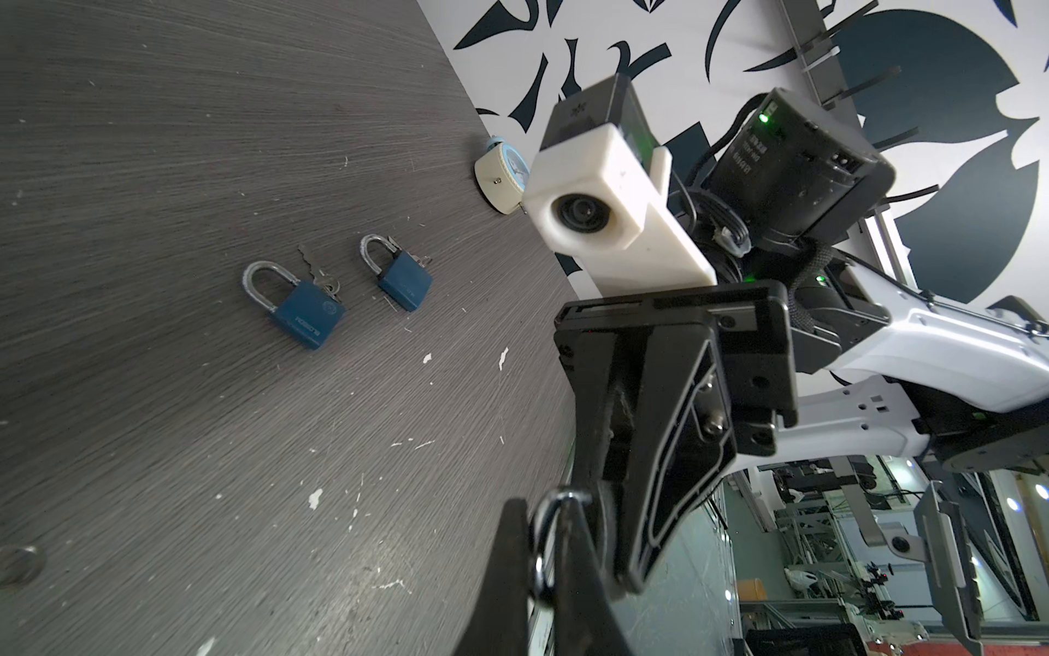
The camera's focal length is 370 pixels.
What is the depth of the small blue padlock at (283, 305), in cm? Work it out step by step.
Physical span: about 3.2 cm
Edges: (273, 320), (302, 280)
Span in pixels = sqrt((302 - 273)^2 + (320 - 280)^2) = 49 px
Distance = focal length * physical span / span in pixels = 370 * 3.2 / 49 = 24.2 cm
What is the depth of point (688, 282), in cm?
15.4
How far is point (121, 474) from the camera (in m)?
0.171
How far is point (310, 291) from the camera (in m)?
0.259
